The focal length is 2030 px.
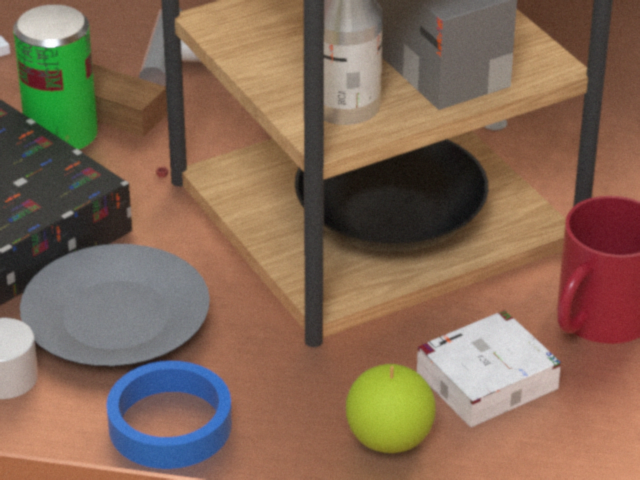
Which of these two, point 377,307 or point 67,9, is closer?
point 377,307

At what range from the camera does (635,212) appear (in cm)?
163.0

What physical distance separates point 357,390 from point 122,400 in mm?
184

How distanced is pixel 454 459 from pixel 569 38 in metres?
0.601

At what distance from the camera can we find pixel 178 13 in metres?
1.682

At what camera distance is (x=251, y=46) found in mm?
1649

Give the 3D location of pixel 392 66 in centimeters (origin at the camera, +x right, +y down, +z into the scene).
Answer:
(5.8, -13.9, 162.3)

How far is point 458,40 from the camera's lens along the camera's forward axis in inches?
60.84

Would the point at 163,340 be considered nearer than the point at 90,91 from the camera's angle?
Yes

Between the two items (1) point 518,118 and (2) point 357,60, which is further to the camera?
(1) point 518,118

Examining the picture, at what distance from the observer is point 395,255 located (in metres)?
1.689

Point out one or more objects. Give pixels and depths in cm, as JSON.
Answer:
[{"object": "can", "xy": [57, 72], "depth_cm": 176.6}]

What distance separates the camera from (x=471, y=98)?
5.208 ft

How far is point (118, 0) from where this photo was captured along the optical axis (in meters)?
2.033

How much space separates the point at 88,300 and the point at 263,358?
0.522 feet

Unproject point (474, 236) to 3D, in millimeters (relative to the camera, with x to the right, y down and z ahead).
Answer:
(130, -3, 1709)

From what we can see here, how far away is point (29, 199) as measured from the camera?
5.530 ft

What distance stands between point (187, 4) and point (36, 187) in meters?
0.395
